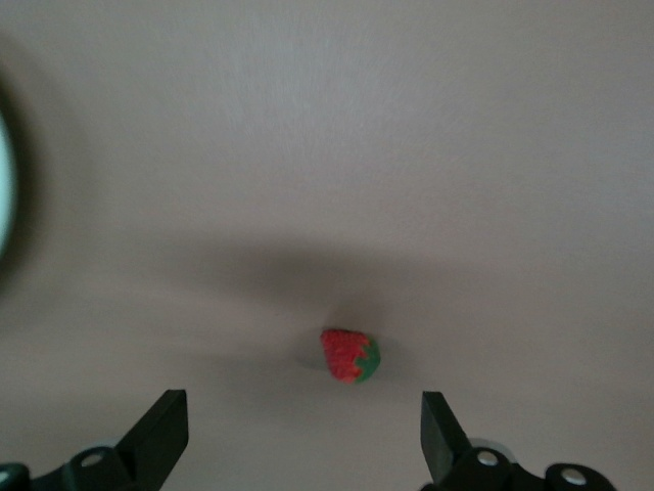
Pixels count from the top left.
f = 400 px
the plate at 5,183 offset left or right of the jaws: 15.5 centimetres to the left.
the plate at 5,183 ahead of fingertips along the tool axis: 4.4 centimetres.
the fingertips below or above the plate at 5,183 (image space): Below.
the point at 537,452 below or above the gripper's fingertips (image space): Below.
